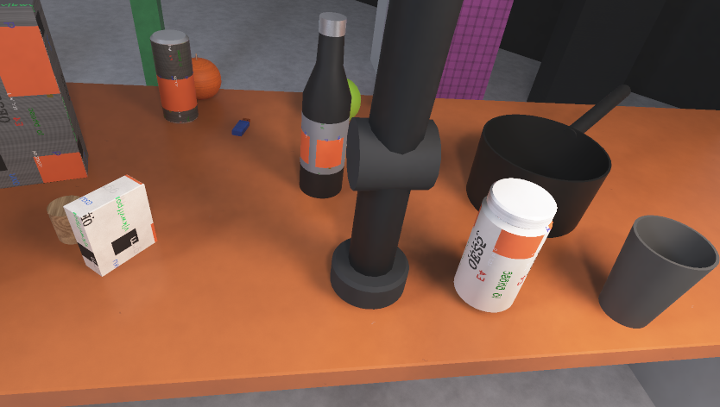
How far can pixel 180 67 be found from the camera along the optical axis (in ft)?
2.17

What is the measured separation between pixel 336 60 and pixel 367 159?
19.4cm

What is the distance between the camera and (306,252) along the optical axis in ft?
1.73

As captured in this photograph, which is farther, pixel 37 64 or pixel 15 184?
pixel 15 184

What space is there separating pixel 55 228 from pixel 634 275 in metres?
0.61

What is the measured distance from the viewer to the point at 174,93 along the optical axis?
26.73 inches

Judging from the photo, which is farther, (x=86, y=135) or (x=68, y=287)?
(x=86, y=135)

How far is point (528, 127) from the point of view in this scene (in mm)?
678

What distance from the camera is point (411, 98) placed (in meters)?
0.33

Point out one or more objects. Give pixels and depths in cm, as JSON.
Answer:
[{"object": "cup", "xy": [653, 274], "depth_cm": 44.1}, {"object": "plug", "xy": [241, 127], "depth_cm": 71.4}, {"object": "bottle", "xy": [325, 113], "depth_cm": 53.0}, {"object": "jar", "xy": [504, 243], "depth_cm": 42.3}]

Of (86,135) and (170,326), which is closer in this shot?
(170,326)

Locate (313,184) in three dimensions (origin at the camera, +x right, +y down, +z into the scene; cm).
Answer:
(-6.1, -2.5, 59.7)

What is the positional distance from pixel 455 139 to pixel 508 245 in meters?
0.39

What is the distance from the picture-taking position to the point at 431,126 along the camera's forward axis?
0.38 metres

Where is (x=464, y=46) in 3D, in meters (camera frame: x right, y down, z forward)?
(0.473, -0.716, 2.036)

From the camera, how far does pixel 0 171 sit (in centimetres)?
53.9

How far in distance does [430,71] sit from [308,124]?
0.26 m

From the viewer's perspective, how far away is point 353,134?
38.5 cm
